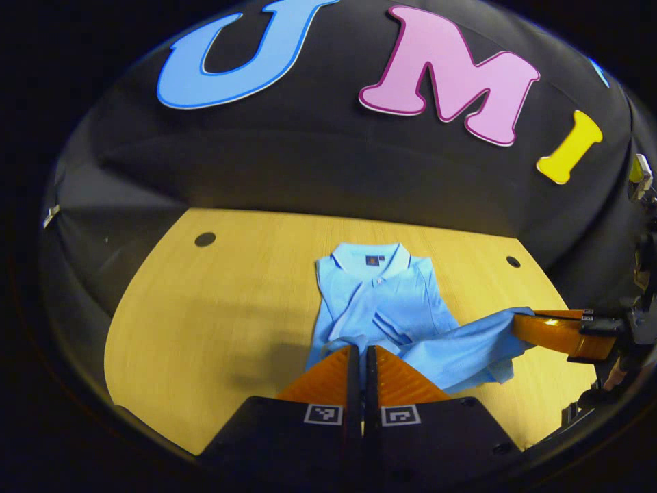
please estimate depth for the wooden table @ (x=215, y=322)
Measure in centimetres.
31.8 cm
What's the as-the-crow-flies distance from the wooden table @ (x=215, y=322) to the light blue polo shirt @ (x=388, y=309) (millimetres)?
299 mm
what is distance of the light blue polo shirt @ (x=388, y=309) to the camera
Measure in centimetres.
34.9 cm
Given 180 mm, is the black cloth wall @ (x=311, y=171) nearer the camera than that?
No
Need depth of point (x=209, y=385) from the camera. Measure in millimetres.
227 mm
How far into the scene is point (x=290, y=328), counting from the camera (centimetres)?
32.5 cm
